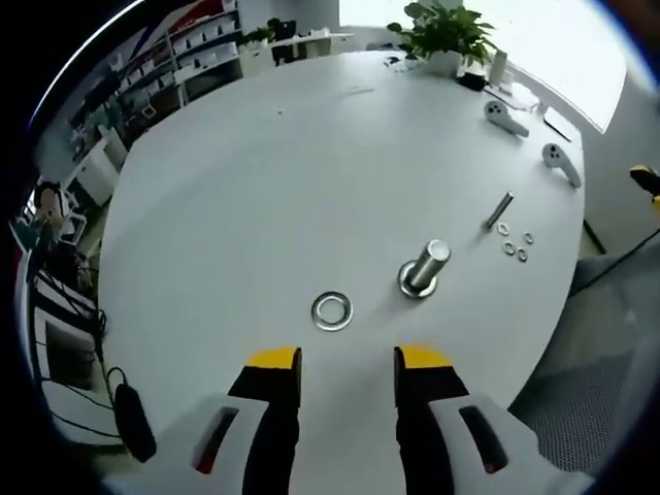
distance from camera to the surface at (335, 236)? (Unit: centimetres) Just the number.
22.6
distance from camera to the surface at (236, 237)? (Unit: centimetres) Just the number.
23.0
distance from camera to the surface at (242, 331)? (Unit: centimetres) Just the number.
17.9
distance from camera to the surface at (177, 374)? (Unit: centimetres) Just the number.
15.2
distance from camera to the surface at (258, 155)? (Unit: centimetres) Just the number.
30.6
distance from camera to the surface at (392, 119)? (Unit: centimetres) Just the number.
35.2
